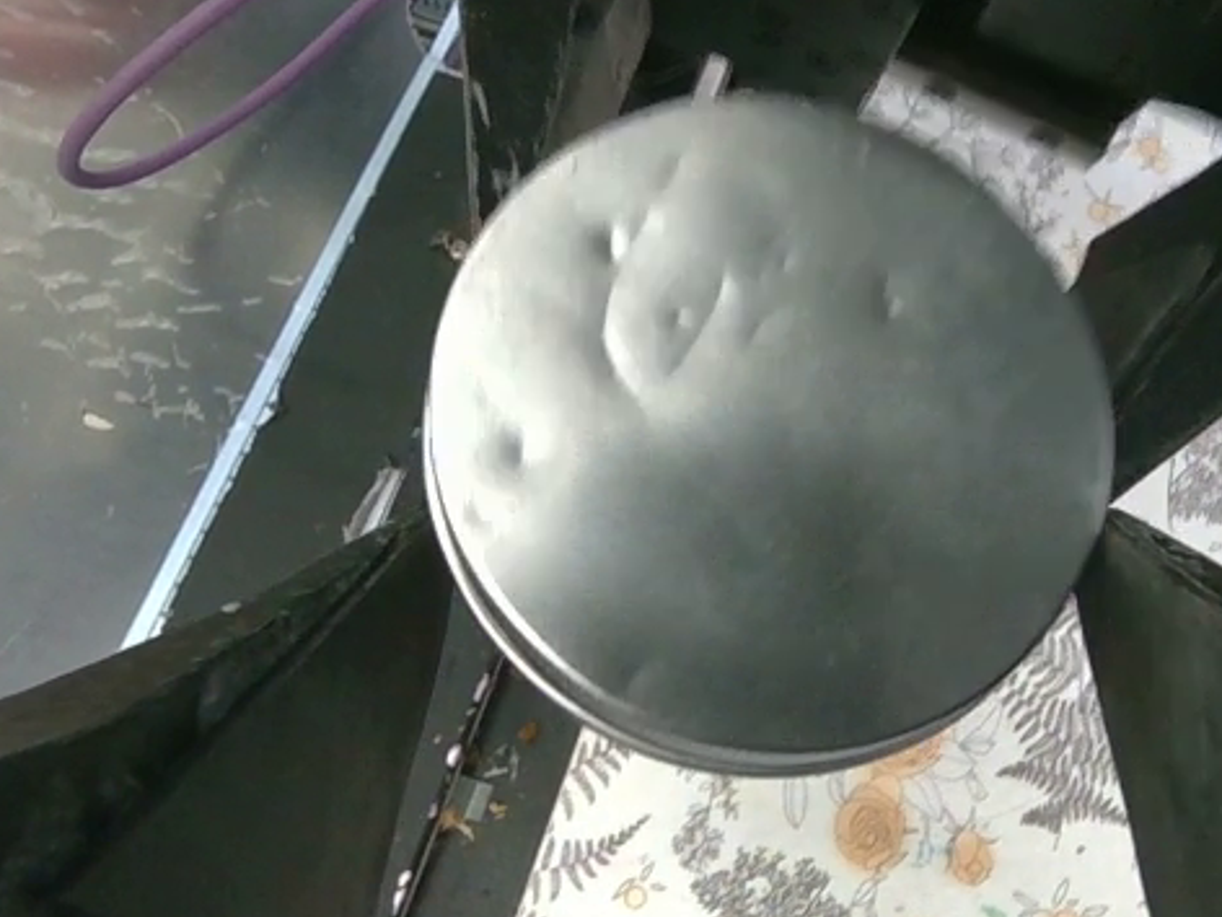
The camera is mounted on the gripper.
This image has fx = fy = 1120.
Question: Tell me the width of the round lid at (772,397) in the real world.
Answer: 8.0 centimetres

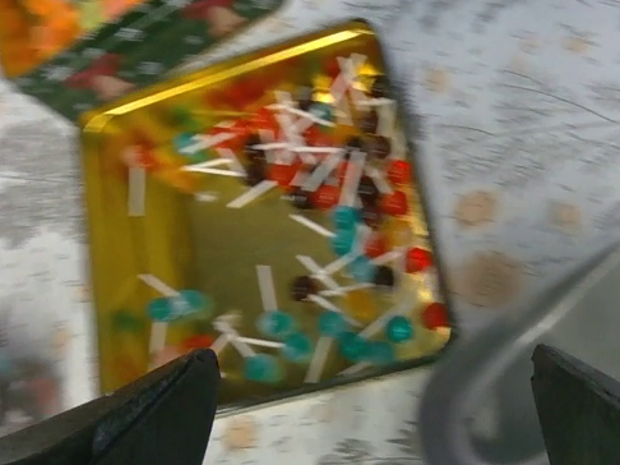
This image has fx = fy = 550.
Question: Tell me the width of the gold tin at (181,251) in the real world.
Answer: 17.1 centimetres

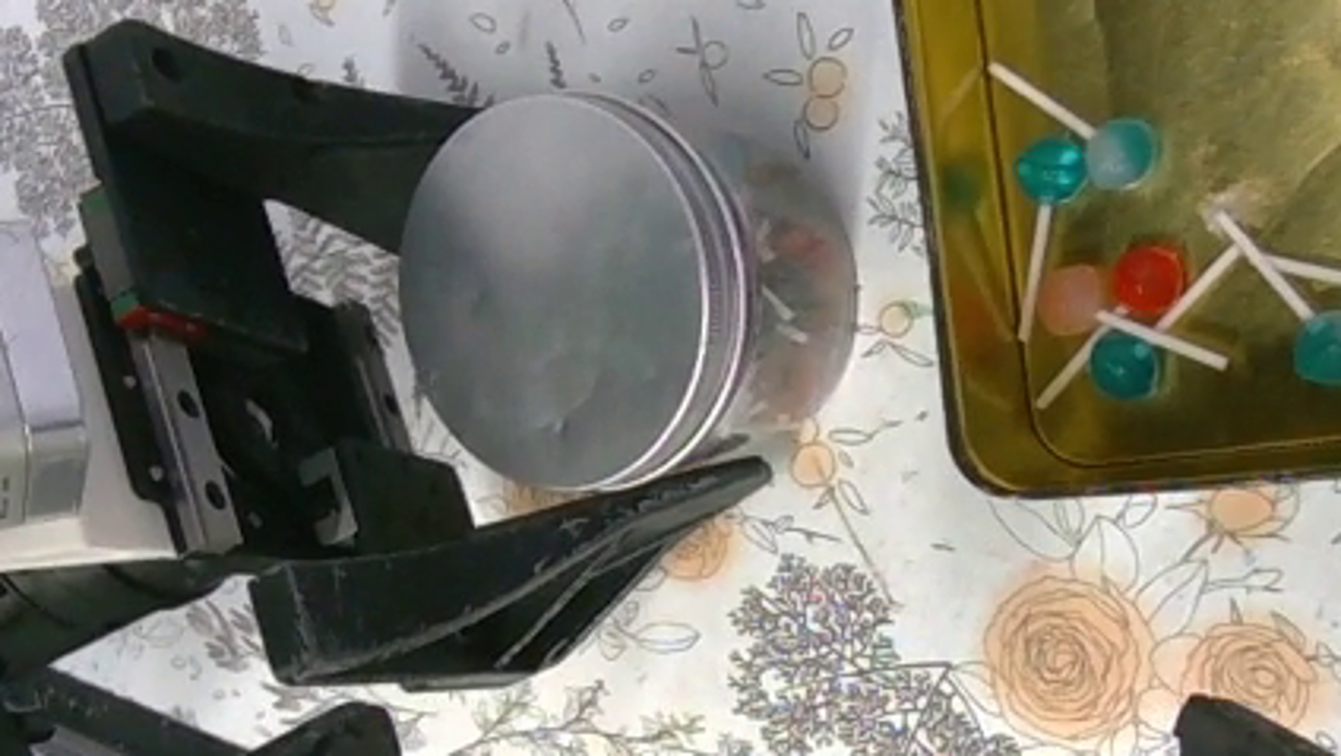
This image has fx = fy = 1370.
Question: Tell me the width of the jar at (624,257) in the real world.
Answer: 10.5 centimetres

